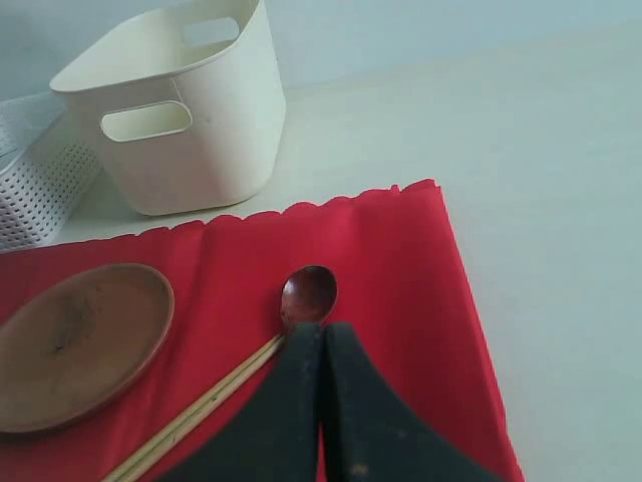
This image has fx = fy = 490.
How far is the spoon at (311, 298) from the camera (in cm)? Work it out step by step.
Physical span ≈ 4.0 cm
Opposite edges: (281, 298), (336, 298)
Apparent span = 336 − 281 = 55 px
Distance from the camera = focal length × physical span ÷ apparent span = 490 × 4.0 ÷ 55 = 35.6 cm
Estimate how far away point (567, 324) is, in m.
0.300
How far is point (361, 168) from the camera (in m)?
0.486
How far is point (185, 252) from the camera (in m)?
0.434
